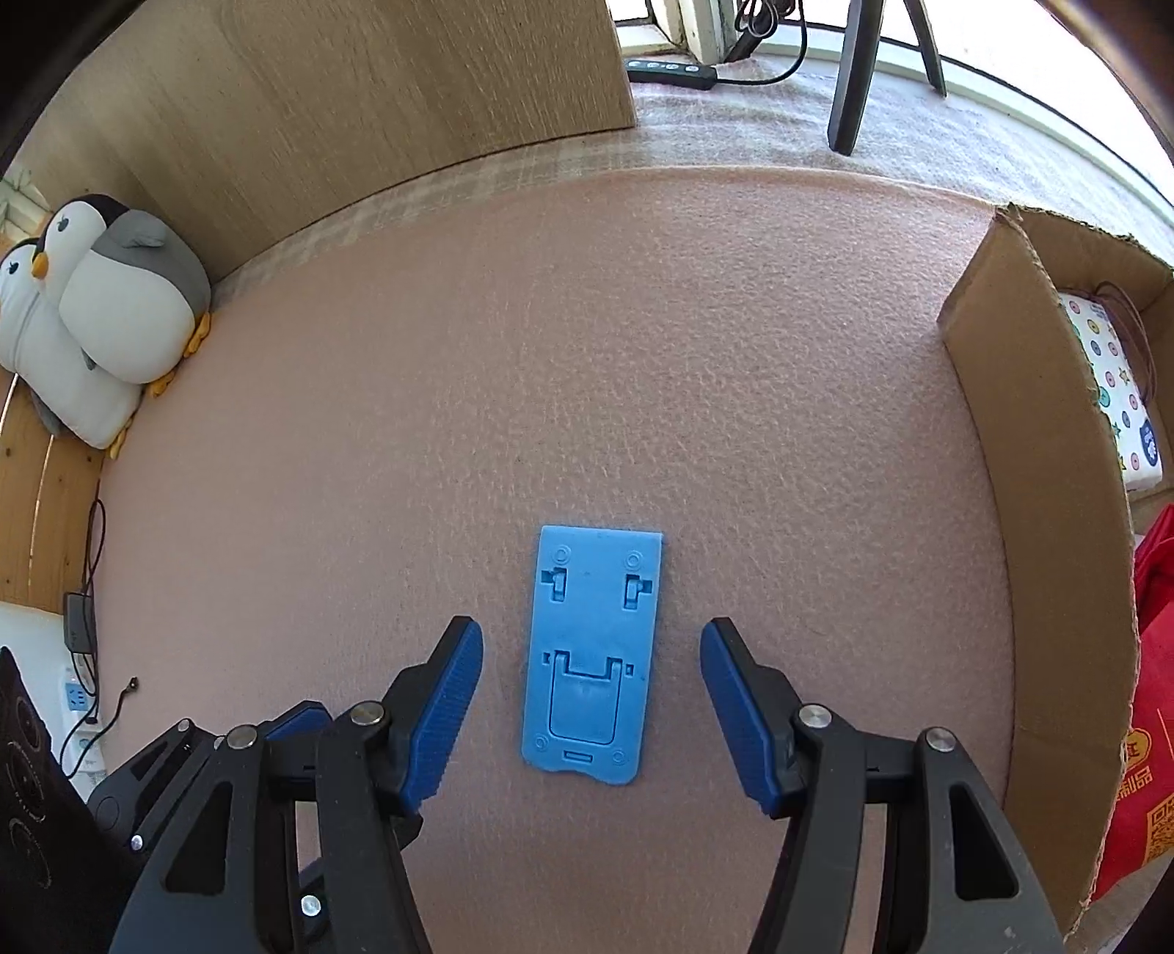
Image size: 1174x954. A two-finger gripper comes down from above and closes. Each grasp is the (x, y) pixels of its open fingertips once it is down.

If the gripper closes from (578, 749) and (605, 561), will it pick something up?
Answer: No

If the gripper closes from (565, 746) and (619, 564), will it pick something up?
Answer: No

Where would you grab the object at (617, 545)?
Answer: [[501, 644], [690, 669]]

